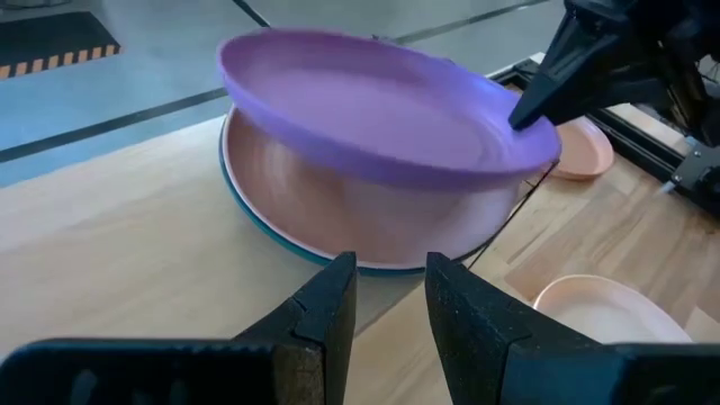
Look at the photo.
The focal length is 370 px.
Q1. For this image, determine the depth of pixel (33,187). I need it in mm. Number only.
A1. 218

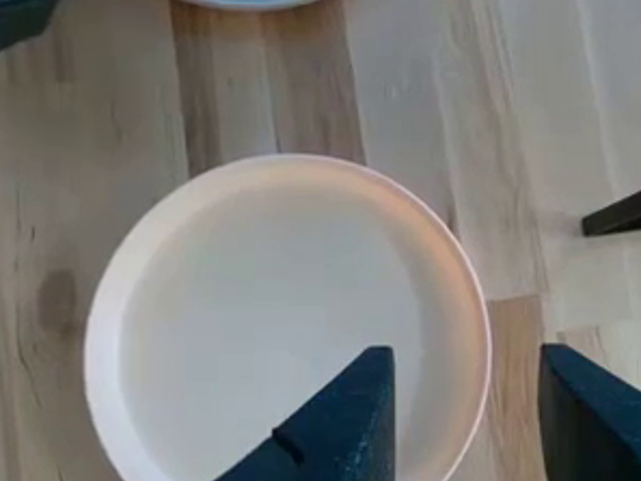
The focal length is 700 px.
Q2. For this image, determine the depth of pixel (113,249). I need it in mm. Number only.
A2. 347

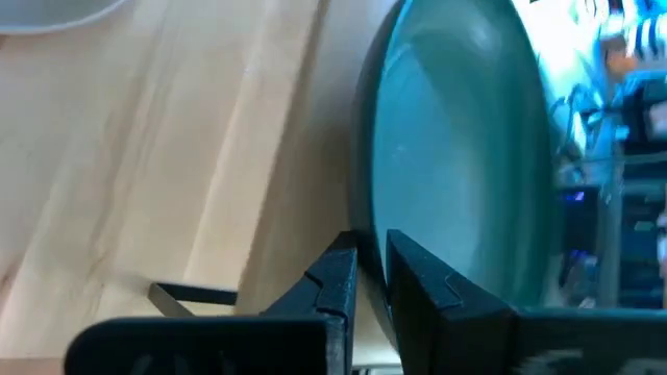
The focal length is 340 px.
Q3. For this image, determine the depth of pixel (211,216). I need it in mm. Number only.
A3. 263

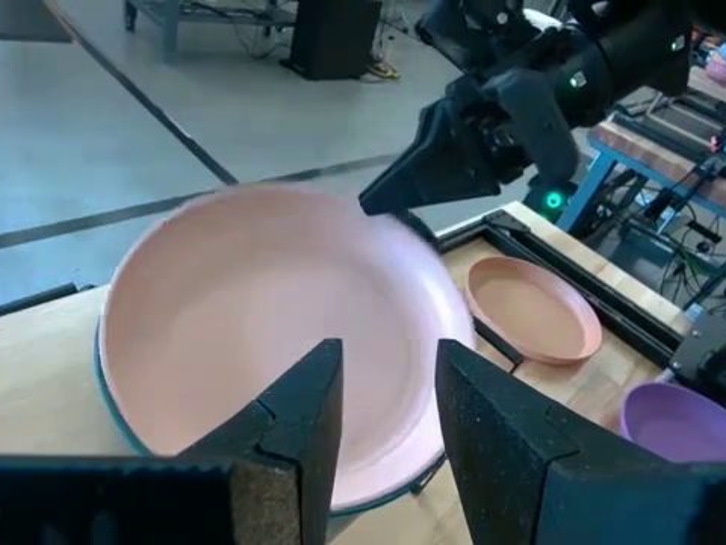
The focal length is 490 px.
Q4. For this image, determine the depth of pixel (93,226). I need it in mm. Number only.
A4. 1846

